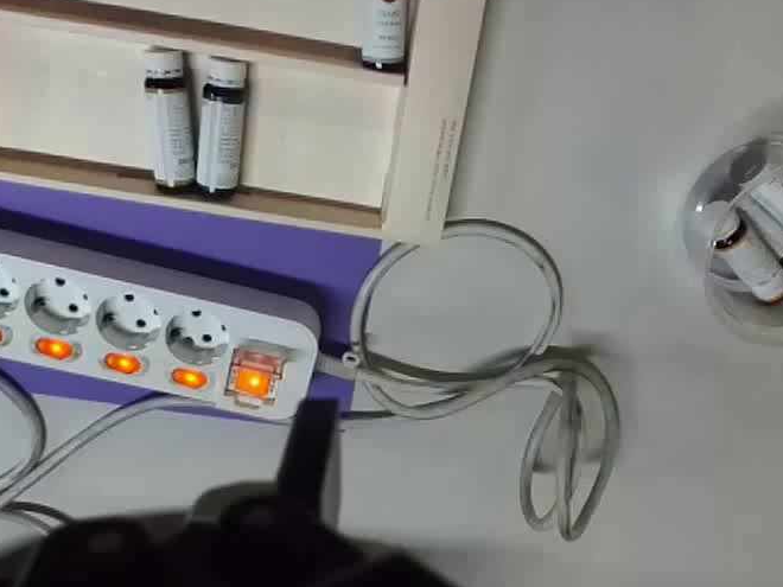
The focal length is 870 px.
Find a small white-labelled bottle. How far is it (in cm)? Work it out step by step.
Pixel: (170, 122)
Endpoints: (163, 49), (177, 189)
Size in pixels = √((177 − 163)² + (189 − 49)²) = 141 px
Real size ≈ 7.8 cm
Distance = focal length × real size ÷ size in pixels = 870 × 7.8 ÷ 141 = 48.1 cm
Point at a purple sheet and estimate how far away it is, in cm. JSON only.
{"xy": [307, 265], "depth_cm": 56.4}
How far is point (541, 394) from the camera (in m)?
0.619
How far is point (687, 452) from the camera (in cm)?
65.3
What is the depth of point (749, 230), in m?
0.532
